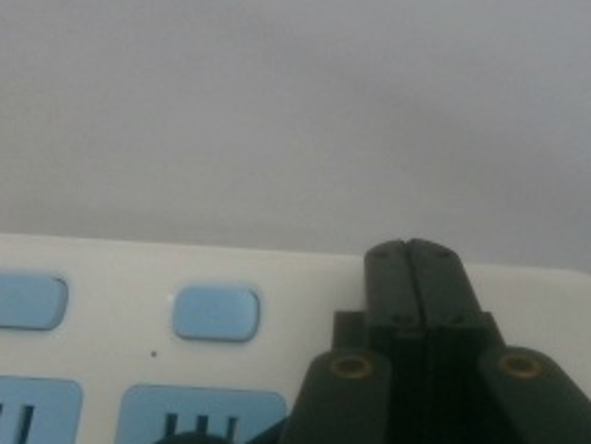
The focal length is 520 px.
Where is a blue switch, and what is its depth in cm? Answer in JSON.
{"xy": [218, 312], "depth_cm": 11.1}
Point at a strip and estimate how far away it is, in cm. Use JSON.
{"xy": [100, 275], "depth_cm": 11.3}
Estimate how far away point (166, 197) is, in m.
0.150
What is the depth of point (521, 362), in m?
0.072
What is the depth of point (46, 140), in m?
0.152
